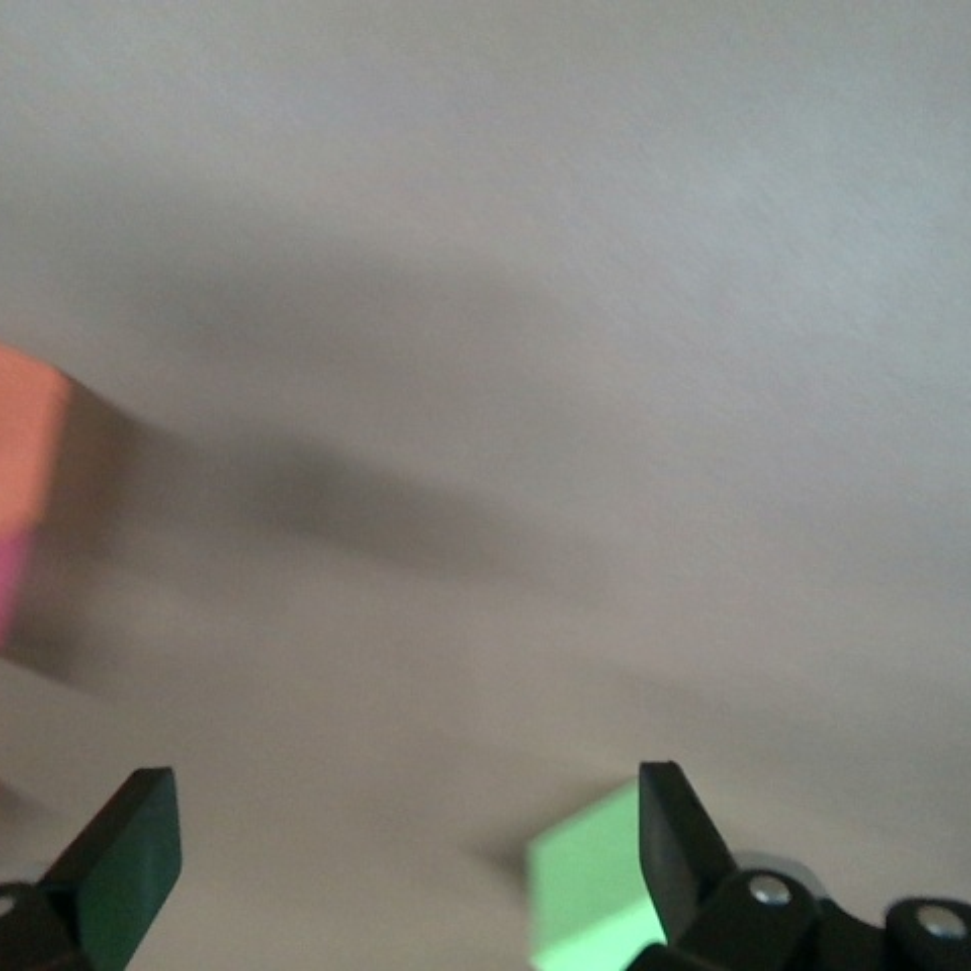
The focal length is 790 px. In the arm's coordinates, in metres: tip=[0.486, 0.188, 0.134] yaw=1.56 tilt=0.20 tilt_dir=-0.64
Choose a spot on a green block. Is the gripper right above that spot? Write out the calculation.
Green block: pixel (589, 891)
Going straight down, the gripper lands at: (471, 550)
Offset right in the image ~ 0.045 m
Offset up in the image ~ -0.116 m
Image right, in the arm's axes = (cos(yaw), sin(yaw)) = (cos(1.56), sin(1.56)) = (0.011, 1.000)
Image up, in the arm's axes = (-sin(yaw), cos(yaw)) = (-1.000, 0.011)
Move = offset right * image right + offset up * image up = 0.045 * (0.011, 1.000) + (-0.116) * (-1.000, 0.011) = (0.116, 0.044) m
New position = tip + move = (0.486, 0.188) + (0.116, 0.044) = (0.602, 0.232) m
Distance to move = sqrt(0.116**2 + 0.044**2) = 0.124 m
Lined up (within 0.02 m)? 0.124 >= 0.02, so no
